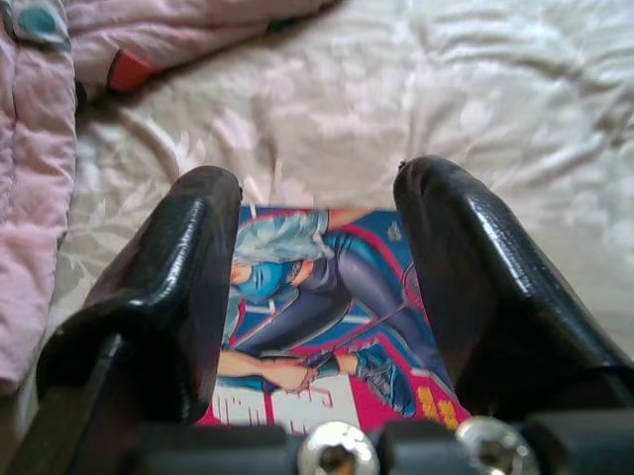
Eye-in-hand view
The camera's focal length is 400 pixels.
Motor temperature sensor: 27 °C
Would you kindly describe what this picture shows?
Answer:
A two-fingered gripper is held over a colourful illustrated item lying on patterned fabric, with a padded cloth in the upper left corner.
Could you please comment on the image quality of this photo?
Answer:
The image is somewhat soft and grainy.
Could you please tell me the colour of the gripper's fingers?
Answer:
Black
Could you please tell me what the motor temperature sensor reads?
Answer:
27 °C
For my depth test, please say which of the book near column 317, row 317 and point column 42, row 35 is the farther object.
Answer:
It's point column 42, row 35.
